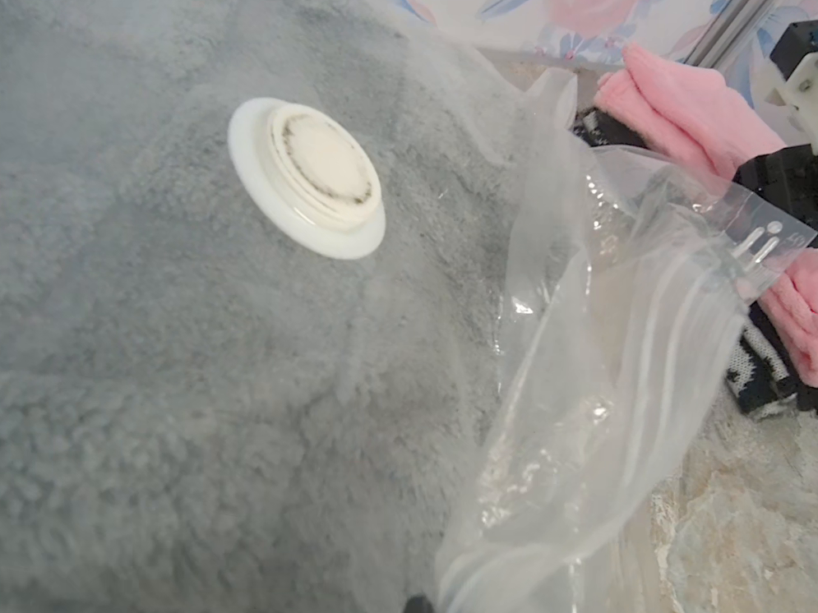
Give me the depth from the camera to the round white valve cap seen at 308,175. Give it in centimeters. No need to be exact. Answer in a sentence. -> The round white valve cap seen at 308,175 appears at a camera distance of 17 centimeters.
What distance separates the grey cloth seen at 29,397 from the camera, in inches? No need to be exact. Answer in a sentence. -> The estimated depth of the grey cloth seen at 29,397 from the camera is 4 inches.
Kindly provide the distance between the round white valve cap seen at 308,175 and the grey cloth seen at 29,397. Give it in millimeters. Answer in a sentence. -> As the crow flies, the round white valve cap seen at 308,175 to the grey cloth seen at 29,397 is 91 millimeters.
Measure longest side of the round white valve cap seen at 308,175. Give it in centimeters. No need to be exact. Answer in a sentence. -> The physical length of the round white valve cap seen at 308,175 comes to roughly 6 centimeters.
